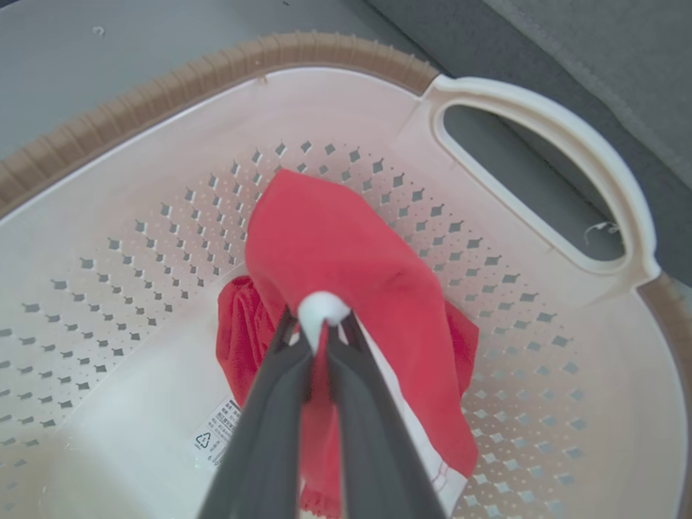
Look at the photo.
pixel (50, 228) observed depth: 102 mm.
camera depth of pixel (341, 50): 129 mm.
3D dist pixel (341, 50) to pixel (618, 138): 209 mm.
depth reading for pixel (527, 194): 344 mm.
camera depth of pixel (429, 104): 140 mm.
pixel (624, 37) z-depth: 194 mm.
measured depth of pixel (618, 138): 233 mm.
